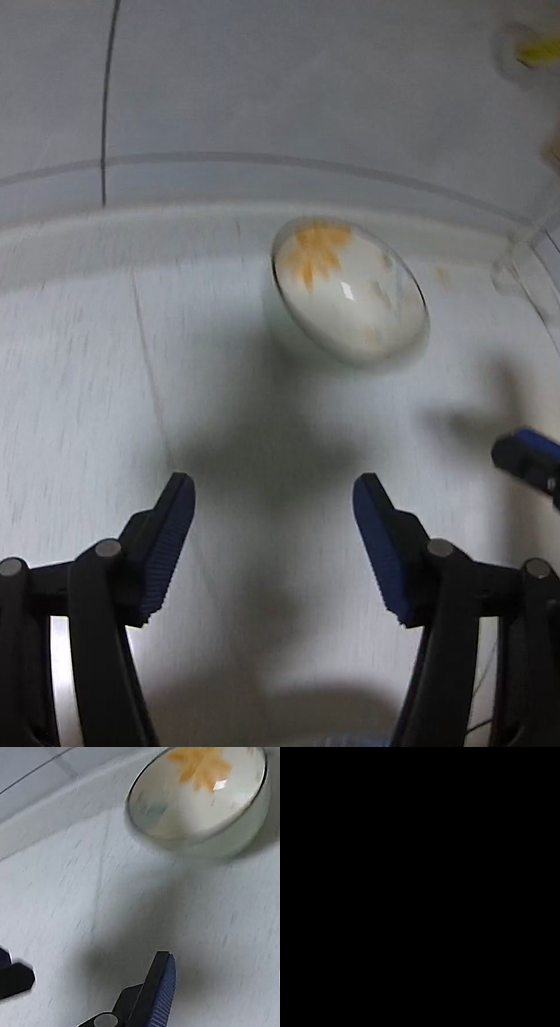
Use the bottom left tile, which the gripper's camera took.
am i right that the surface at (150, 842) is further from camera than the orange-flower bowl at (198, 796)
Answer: no
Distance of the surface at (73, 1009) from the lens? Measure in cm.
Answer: about 25.3 centimetres
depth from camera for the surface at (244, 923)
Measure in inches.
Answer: about 8.1 inches
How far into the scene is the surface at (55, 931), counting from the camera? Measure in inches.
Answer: about 11.9 inches
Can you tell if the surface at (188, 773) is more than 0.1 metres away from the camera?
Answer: yes
